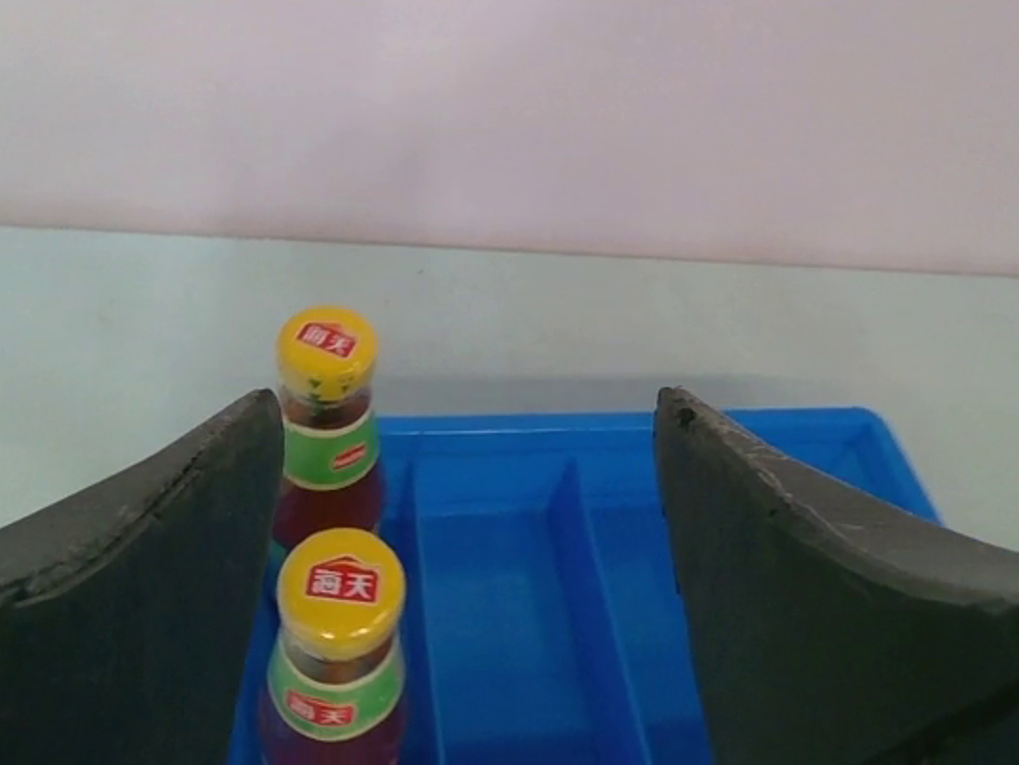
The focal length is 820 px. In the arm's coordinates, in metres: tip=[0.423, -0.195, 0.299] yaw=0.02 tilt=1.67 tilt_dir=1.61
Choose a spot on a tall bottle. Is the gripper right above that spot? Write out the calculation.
Tall bottle: at (334, 671)
Going straight down, the gripper lands at: (393, 675)
Offset right in the image ≈ -0.017 m
Offset up in the image ≈ -0.005 m
Image right, in the arm's axes = (cos(yaw), sin(yaw)) = (cos(0.02), sin(0.02)) = (1.000, 0.020)
Image up, in the arm's axes = (-sin(yaw), cos(yaw)) = (-0.020, 1.000)
Move = offset right * image right + offset up * image up = -0.017 * (1.000, 0.020) + (-0.005) * (-0.020, 1.000) = (-0.017, -0.005) m
Target = tip + move = (0.423, -0.195) + (-0.017, -0.005) = (0.406, -0.200) m
Distance to move = sqrt((-0.017)^2 + (-0.005)^2) = 0.018 m
Lined up (within 0.02 m)? 0.018 < 0.02, so yes
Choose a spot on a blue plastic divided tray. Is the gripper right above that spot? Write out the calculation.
Blue plastic divided tray: at (547, 650)
Going straight down, the gripper lands at: (393, 675)
Offset right in the image ≈ 0.089 m
Offset up in the image ≈ 0.075 m
Image right, in the arm's axes = (cos(yaw), sin(yaw)) = (cos(0.02), sin(0.02)) = (1.000, 0.020)
Image up, in the arm's axes = (-sin(yaw), cos(yaw)) = (-0.020, 1.000)
Move = offset right * image right + offset up * image up = 0.089 * (1.000, 0.020) + 0.075 * (-0.020, 1.000) = (0.087, 0.077) m
Target = tip + move = (0.423, -0.195) + (0.087, 0.077) = (0.510, -0.118) m
Distance to move = sqrt(0.087^2 + 0.077^2) = 0.116 m
Lined up (within 0.02 m)? 0.116 >= 0.02, so no
